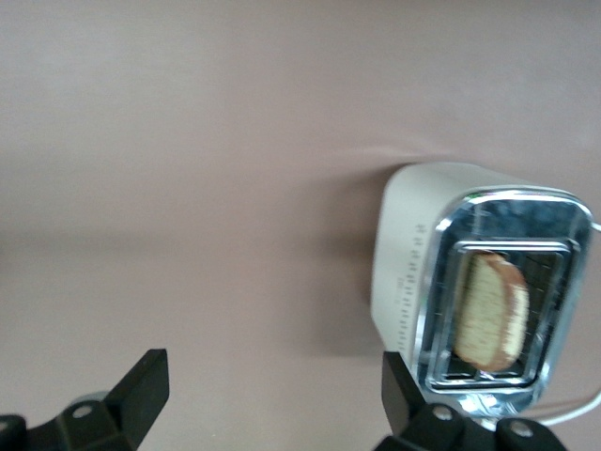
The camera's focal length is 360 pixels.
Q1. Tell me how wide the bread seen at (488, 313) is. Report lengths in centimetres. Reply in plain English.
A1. The estimated width of the bread seen at (488, 313) is 6.6 cm.

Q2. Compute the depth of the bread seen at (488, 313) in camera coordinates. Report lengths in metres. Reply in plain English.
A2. From the lens, the bread seen at (488, 313) is about 0.319 m away.

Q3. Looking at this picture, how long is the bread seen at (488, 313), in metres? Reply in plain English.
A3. The estimate for the length of the bread seen at (488, 313) is 0.106 m.

